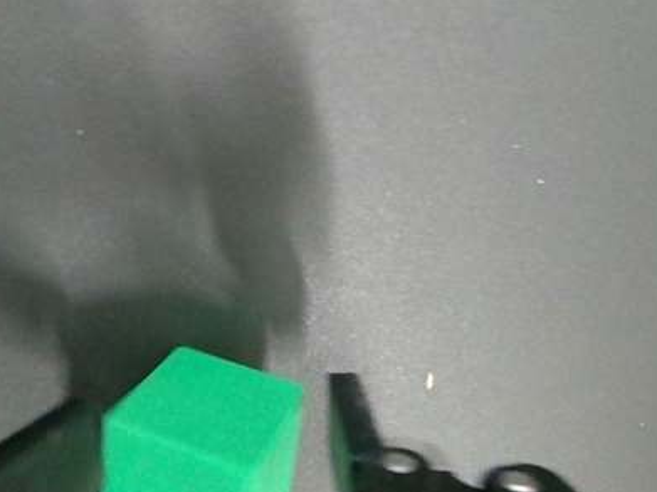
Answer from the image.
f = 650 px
Question: How far the fingers are from the green cube?
1. 1.4 in
2. 0.7 in
3. 0.3 in
4. 3.0 in
Answer: 1

